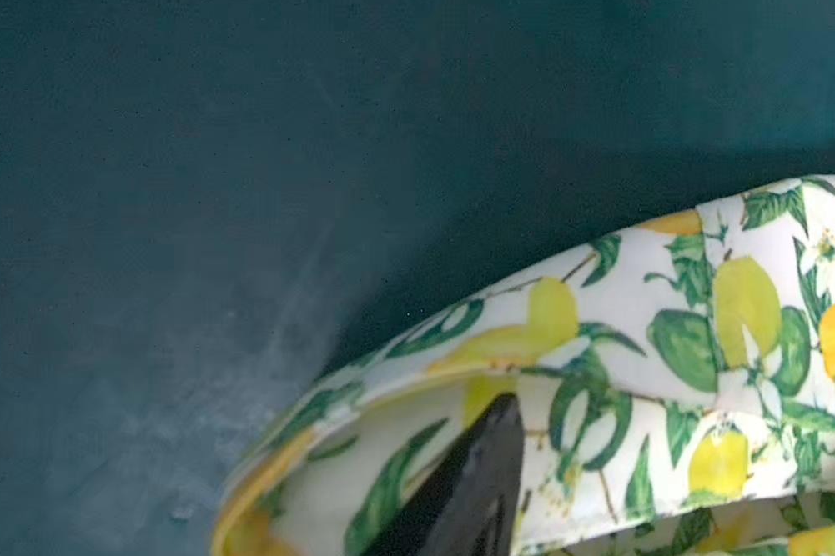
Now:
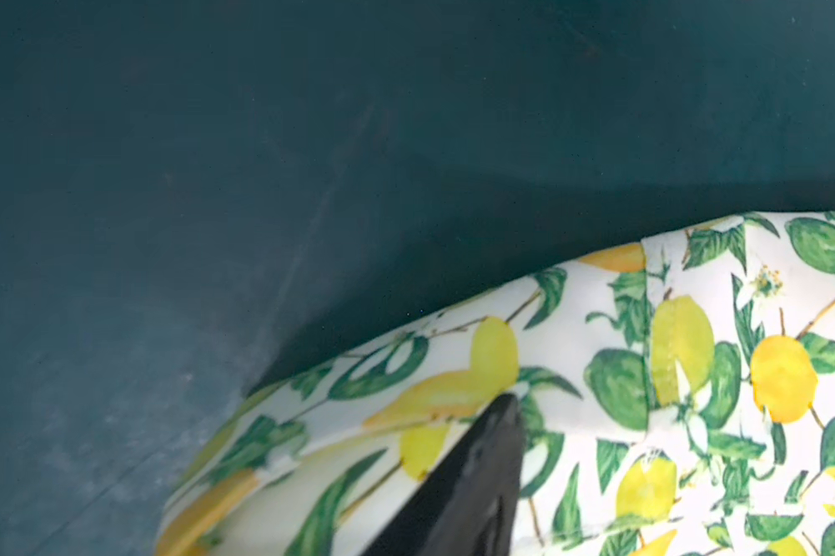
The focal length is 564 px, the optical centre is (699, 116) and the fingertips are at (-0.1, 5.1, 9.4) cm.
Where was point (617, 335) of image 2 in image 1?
[678, 296]
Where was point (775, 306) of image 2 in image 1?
out of view
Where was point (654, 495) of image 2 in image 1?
[726, 470]
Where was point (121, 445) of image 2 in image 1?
[164, 381]
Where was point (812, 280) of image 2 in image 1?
out of view
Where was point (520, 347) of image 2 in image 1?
[578, 303]
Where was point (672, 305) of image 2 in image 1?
[734, 265]
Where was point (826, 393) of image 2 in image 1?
out of view
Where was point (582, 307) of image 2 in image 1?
[640, 267]
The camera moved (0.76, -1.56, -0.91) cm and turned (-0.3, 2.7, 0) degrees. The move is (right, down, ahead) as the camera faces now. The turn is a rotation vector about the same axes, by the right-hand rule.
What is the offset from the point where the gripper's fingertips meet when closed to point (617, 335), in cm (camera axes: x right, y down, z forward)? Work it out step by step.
Match in image 1: (678, 296)
Lens distortion: small, but non-square pixels can throw off triangulation
Estimated depth ≈ 13.1 cm
Right of the camera ≈ -1.9 cm
Down from the camera ≈ 4.8 cm
Offset = (right, down, depth) - fingertips = (-1.9, 4.8, 13.1) - (-0.1, 5.1, 9.4) = (-1.8, -0.3, 3.7) cm
If I closed now, would that point be between the fingertips? no
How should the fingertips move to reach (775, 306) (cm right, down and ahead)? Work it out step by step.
Match in image 1: out of view, so can't triangulate
Estimated depth ≈ 14.9 cm
Right of the camera ≈ 2.0 cm
Down from the camera ≈ 4.7 cm
Offset = (right, down, depth) - fingertips = (2.0, 4.7, 14.9) - (-0.1, 5.1, 9.4) = (2.1, -0.4, 5.5) cm
If I closed now, would that point be between the fingertips? no
